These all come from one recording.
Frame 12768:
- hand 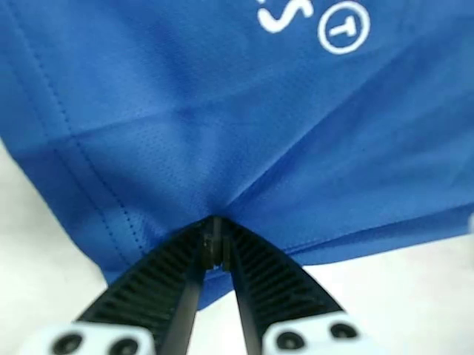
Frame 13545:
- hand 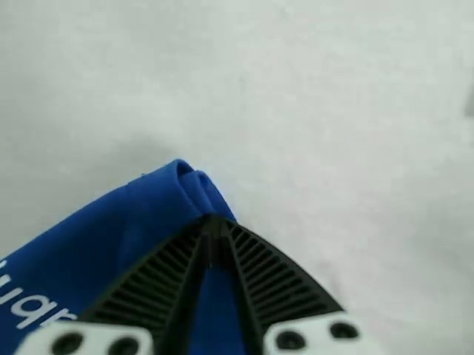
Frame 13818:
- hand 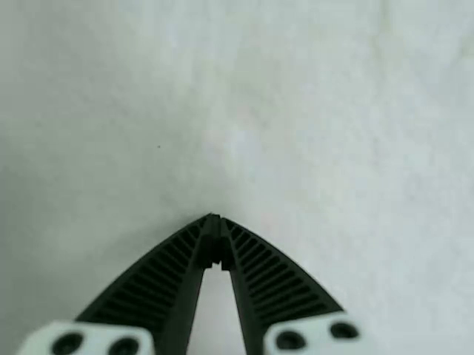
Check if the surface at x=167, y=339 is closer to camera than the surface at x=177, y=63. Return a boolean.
True
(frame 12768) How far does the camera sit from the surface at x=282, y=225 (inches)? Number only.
5.0
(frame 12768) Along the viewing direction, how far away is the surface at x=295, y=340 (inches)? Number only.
3.0
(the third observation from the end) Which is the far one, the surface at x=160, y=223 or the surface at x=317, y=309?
surface at x=160, y=223
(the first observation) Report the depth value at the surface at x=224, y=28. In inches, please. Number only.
3.7
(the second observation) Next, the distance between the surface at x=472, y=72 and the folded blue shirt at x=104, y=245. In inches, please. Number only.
5.9
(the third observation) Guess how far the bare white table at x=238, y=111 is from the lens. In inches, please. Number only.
4.5
